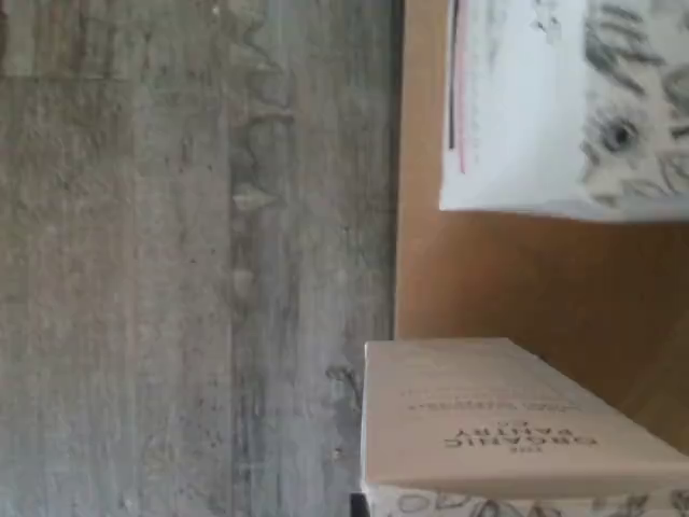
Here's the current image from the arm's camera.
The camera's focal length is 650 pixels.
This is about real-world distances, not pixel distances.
(1) Compute the norm of the vector from the spot at pixel (451, 108) to the spot at pixel (404, 161).
Solution: 4.5 cm.
(2) Need to know the nearer one: the spot at pixel (286, 484) or the spot at pixel (665, 88).
Solution: The spot at pixel (665, 88).
(3) Depth reading at the spot at pixel (325, 70)?
Solution: 37.8 cm.
(4) So how far away from us is the spot at pixel (536, 299) in this picture?
Solution: 32.0 cm.
(5) Give me the depth of the spot at pixel (404, 161).
Solution: 31.7 cm.
(6) Please tell me the depth of the spot at pixel (451, 108) as seen from the camera.
Solution: 27.9 cm.
